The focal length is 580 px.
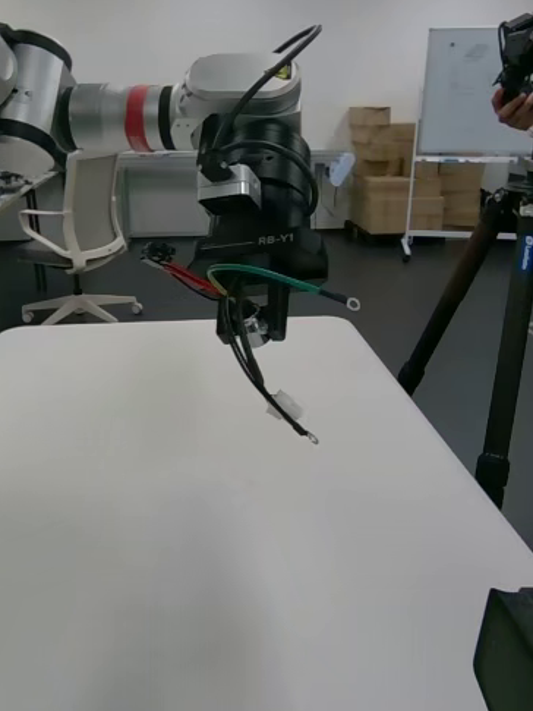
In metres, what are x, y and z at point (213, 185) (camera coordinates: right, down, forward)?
(-0.043, -0.137, 0.455)

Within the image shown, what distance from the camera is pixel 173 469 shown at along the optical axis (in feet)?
2.373

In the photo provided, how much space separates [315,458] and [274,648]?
297 millimetres

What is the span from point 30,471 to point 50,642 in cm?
27.5

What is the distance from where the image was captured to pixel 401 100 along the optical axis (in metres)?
5.055

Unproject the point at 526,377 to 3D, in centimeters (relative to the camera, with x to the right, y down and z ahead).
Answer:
(124.1, 10.2, 283.2)

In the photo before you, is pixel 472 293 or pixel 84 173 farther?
pixel 472 293

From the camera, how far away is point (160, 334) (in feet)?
3.793

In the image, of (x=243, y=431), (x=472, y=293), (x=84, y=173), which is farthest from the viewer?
(x=472, y=293)

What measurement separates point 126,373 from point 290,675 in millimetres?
625

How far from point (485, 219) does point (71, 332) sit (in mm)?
842

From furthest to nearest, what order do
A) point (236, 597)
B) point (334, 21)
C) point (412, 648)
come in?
point (334, 21) → point (236, 597) → point (412, 648)

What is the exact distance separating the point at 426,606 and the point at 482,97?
4518 mm

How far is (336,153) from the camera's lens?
4987mm

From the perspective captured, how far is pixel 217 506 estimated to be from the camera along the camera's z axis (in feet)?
2.159

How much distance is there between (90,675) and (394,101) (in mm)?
5385

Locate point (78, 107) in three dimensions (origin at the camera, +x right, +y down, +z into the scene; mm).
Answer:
(-190, -250, 556)

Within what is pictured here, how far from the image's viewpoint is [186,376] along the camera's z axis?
38.53 inches

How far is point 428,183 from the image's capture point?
4793 millimetres

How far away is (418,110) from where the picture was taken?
5108mm

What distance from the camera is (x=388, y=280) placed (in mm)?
4160

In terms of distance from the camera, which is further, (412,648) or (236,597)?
(236,597)

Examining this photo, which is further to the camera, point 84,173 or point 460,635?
point 84,173
